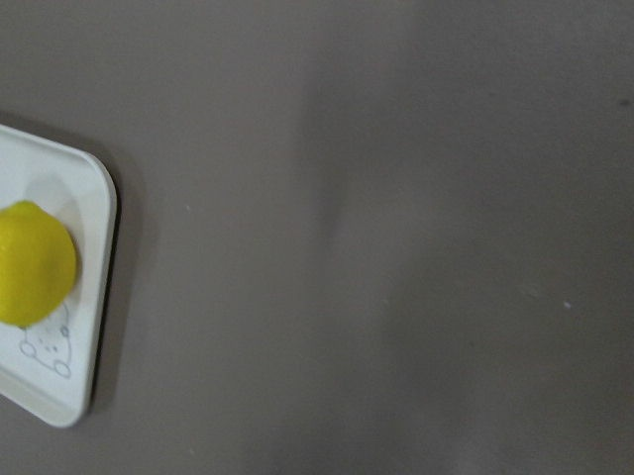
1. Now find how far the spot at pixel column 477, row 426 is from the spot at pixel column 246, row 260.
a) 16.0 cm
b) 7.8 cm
a
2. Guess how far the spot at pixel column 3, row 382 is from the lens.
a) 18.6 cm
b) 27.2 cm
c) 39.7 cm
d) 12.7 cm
c
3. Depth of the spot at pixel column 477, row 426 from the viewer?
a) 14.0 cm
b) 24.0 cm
b
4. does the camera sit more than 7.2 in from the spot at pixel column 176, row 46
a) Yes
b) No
a
